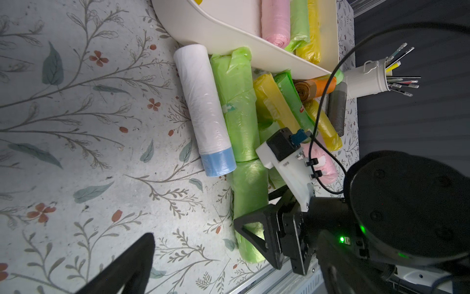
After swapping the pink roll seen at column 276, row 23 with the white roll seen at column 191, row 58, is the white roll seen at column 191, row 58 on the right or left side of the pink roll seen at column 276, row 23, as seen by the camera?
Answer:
right
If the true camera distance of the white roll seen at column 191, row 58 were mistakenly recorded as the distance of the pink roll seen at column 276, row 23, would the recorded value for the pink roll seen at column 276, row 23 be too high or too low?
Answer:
too low
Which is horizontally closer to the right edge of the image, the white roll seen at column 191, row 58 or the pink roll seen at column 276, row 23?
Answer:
the pink roll
